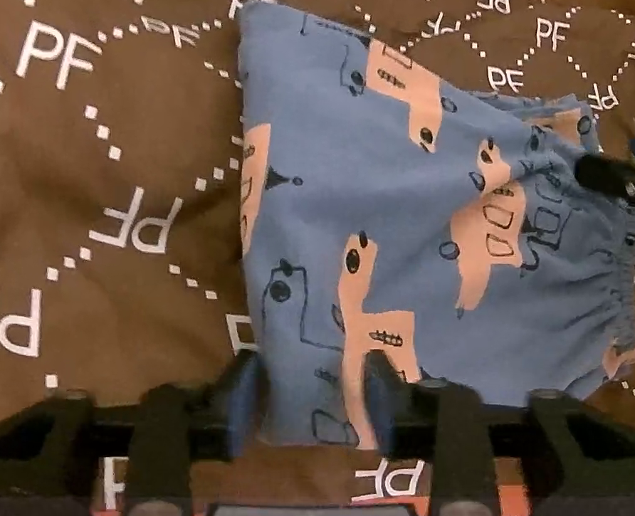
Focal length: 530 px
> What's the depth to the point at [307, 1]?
29.9 cm
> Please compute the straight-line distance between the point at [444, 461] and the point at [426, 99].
19.4 cm
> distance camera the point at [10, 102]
16.1 cm
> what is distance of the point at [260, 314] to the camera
15.9 cm
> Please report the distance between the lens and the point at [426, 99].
23.5 cm
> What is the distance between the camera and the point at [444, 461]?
7.5 cm
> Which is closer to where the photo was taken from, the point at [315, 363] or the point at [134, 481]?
The point at [134, 481]
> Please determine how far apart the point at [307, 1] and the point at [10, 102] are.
20.2 cm
